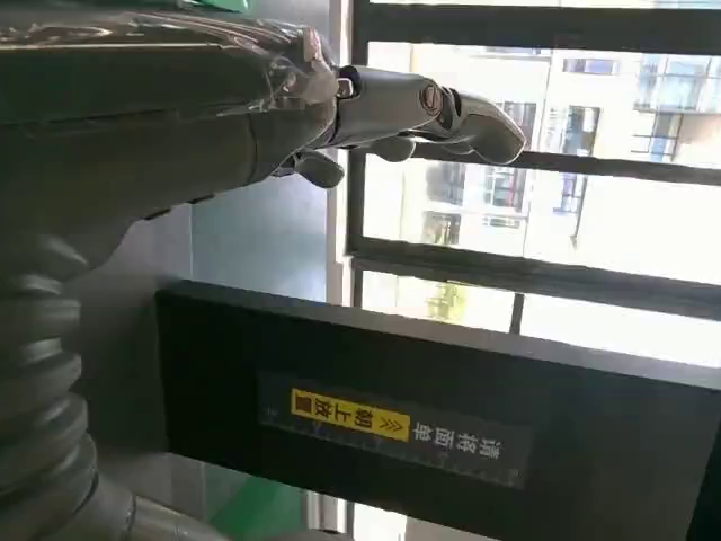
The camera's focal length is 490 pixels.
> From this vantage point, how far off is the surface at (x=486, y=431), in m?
0.300m
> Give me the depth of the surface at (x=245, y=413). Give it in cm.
37.2cm
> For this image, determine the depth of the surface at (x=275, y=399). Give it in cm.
35.9cm
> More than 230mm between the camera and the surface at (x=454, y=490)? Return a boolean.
true
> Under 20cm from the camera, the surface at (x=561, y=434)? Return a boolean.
false
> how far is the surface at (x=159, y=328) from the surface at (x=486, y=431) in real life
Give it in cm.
25.7cm
